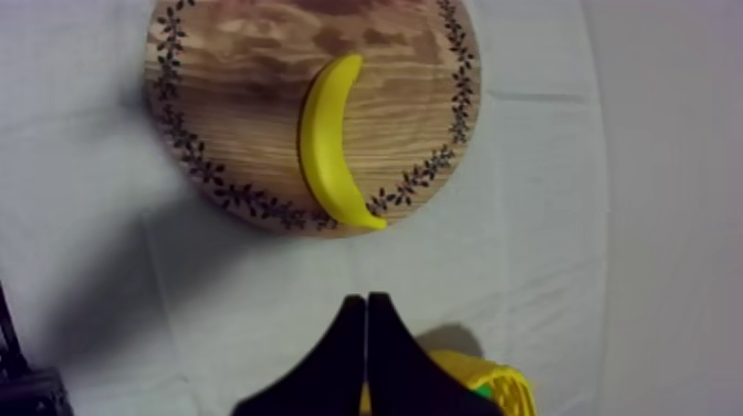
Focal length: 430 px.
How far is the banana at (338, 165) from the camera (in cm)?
33.7
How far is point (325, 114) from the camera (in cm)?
31.2
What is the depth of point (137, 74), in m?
0.277
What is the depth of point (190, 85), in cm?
29.1
